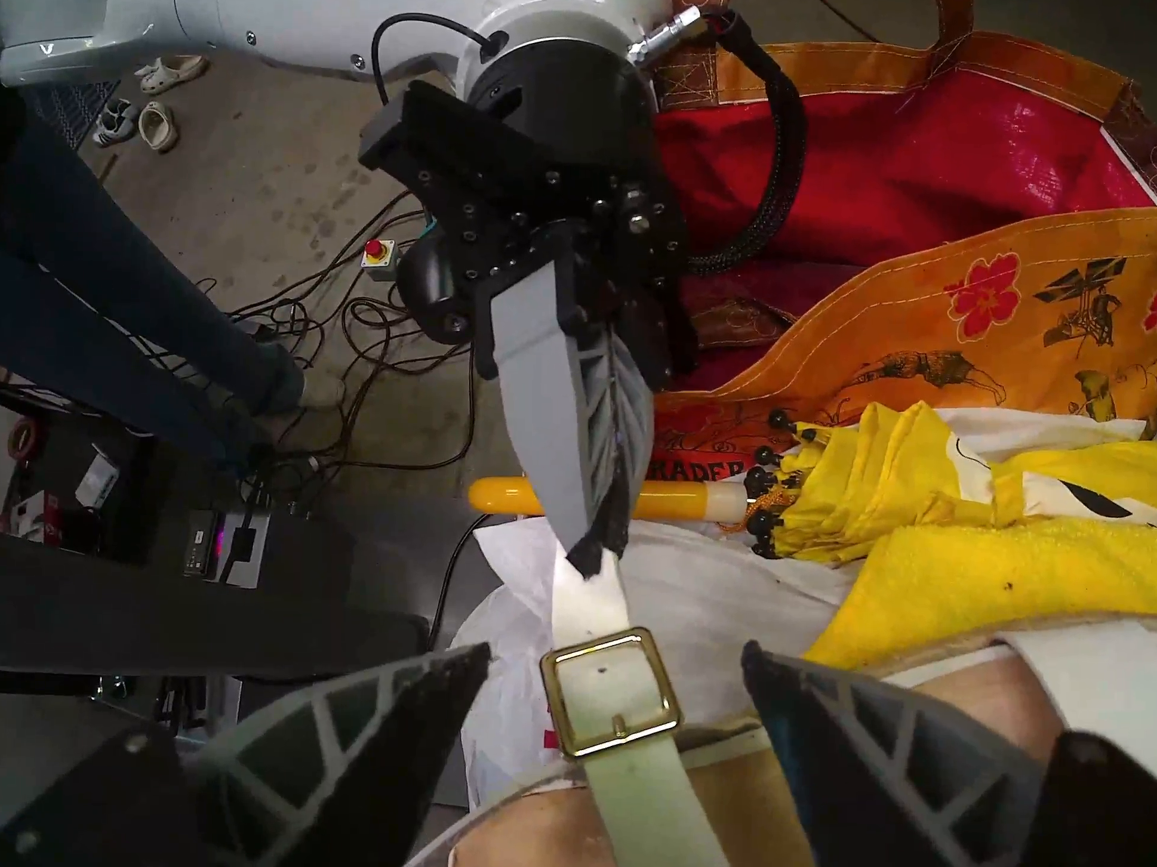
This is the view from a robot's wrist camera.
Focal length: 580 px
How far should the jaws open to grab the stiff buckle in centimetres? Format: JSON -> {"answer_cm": 2.8}
